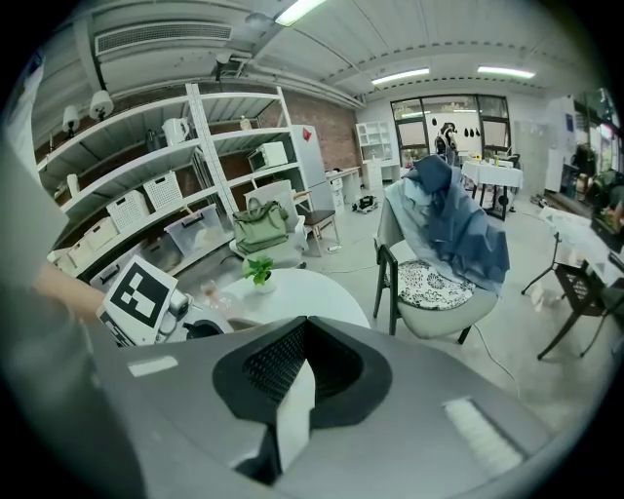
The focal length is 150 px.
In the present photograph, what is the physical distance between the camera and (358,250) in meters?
1.526

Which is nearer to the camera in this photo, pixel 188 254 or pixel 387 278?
pixel 387 278

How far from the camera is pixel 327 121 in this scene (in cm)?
271.6

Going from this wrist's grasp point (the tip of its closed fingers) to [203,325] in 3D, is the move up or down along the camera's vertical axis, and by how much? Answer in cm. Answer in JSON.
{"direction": "down", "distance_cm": 5.4}

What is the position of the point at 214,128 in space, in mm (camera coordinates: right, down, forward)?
(-1157, -1434, 1322)

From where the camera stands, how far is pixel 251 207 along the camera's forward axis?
1.240 m

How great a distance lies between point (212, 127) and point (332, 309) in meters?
2.231

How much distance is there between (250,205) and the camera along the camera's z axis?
4.066 ft

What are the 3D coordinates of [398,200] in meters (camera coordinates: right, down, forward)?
(0.389, -0.200, 0.578)

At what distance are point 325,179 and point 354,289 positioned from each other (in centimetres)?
163.5

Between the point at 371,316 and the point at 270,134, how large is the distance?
1.903 metres

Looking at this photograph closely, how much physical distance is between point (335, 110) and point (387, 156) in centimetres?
185.0

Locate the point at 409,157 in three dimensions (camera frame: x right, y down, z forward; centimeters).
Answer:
(291.5, -260.0, 347.5)

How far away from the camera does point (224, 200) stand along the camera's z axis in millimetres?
1112

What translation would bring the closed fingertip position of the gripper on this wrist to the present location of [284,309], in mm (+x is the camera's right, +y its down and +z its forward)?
(-51, 90, 205)

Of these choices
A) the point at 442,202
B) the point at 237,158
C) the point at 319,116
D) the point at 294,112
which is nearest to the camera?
the point at 442,202

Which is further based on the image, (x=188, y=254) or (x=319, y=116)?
(x=319, y=116)

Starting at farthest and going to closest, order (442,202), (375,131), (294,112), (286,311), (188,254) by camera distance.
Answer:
(375,131) > (294,112) > (188,254) > (442,202) > (286,311)

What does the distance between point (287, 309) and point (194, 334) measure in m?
0.193

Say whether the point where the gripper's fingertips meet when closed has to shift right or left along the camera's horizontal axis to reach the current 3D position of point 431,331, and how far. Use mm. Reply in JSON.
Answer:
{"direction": "right", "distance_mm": 366}

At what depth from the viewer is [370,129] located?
318.8 cm

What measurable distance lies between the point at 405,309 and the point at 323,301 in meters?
0.331

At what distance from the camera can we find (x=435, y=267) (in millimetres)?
500

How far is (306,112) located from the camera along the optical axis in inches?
90.46

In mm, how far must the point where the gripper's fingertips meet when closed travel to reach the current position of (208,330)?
162

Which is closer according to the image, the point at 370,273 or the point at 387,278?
the point at 387,278

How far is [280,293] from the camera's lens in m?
0.355
